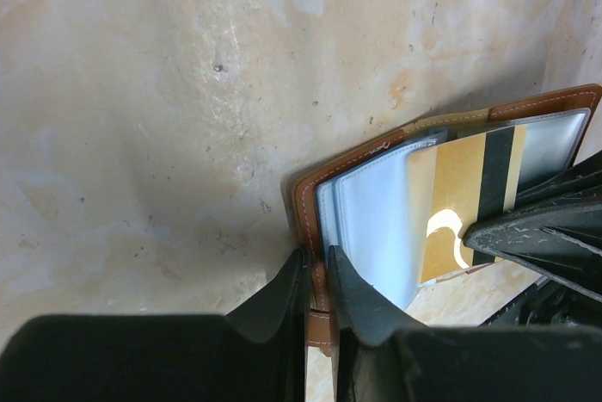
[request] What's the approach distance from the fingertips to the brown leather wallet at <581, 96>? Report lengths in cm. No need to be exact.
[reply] Roughly 6 centimeters ahead of the tips.
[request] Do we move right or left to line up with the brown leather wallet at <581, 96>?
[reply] The answer is right.
